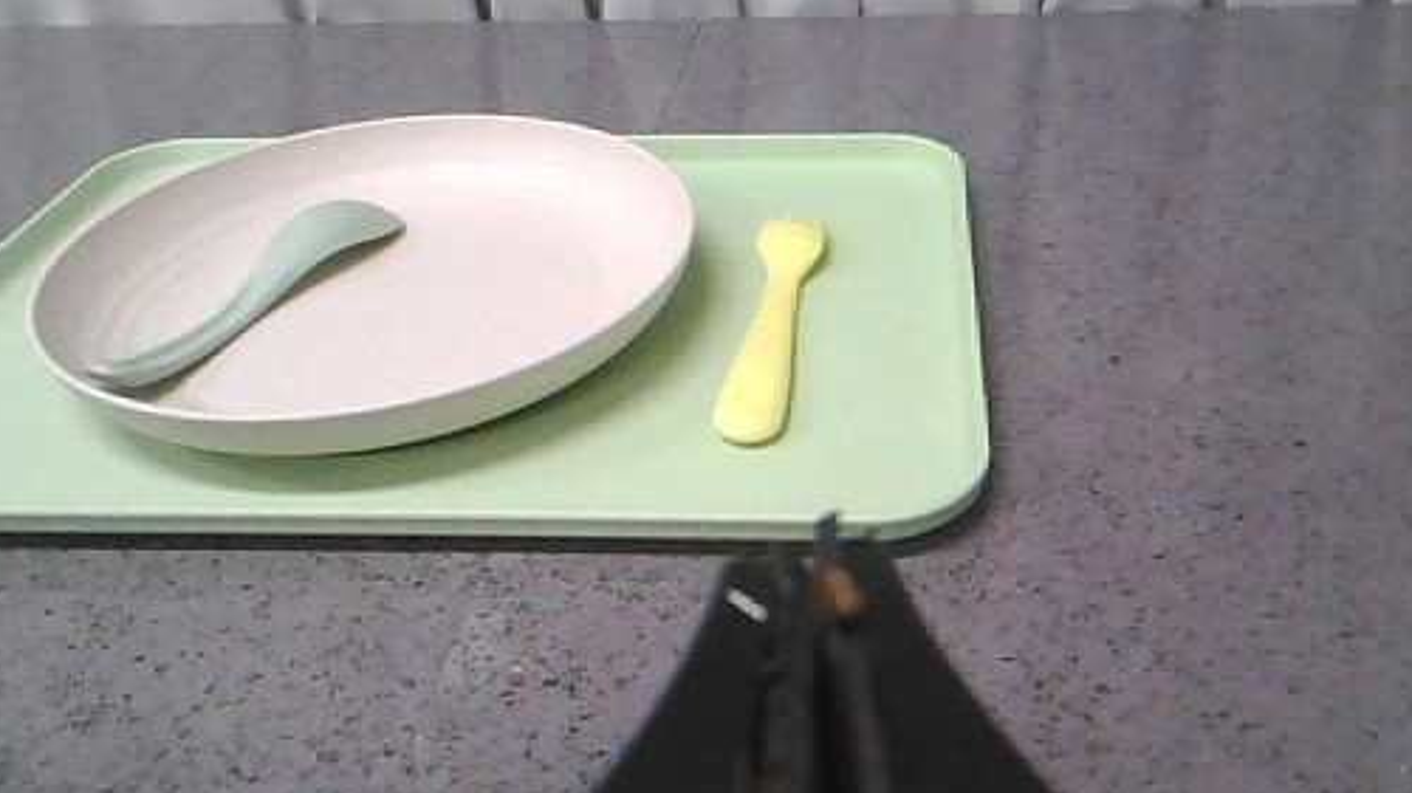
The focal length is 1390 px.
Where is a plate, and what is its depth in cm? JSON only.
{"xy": [543, 246], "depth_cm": 53.7}
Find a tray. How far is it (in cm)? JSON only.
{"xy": [617, 458], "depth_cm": 42.1}
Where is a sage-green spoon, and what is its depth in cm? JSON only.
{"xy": [328, 227], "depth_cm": 52.9}
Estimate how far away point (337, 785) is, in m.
0.319
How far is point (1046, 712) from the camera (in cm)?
32.9
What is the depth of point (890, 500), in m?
0.396
